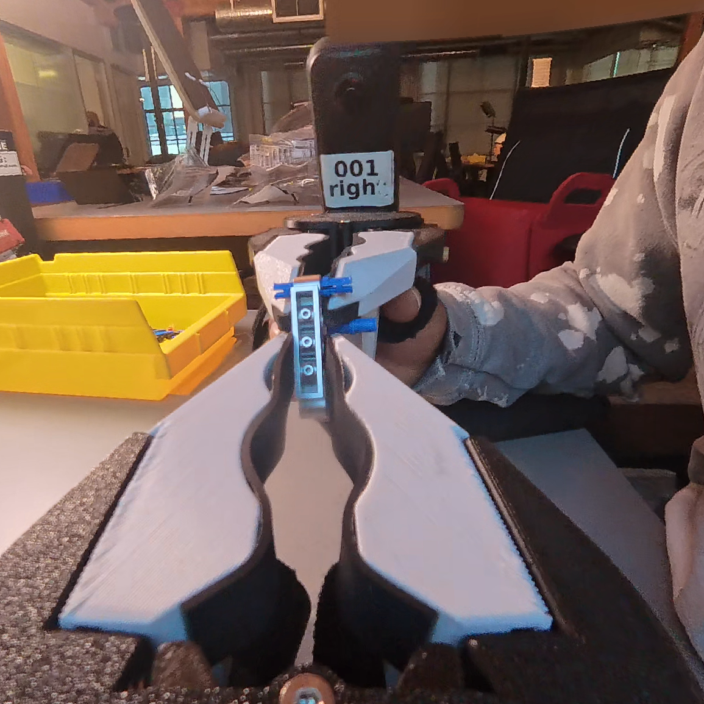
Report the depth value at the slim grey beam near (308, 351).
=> Roughly 13.8 cm.
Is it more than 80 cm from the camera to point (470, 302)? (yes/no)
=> no
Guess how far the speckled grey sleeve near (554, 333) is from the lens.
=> Around 37.4 cm.
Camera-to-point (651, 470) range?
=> 43.0 cm.
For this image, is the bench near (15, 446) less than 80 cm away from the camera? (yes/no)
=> yes
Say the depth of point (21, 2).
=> Roughly 453.3 cm from the viewpoint.
